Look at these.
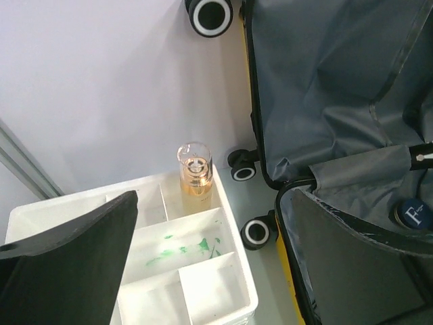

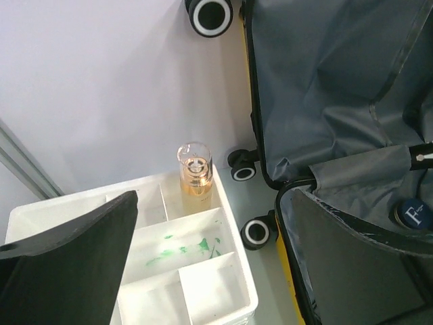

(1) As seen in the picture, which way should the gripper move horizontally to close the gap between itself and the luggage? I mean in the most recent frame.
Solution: right
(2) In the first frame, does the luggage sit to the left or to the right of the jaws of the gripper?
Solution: right
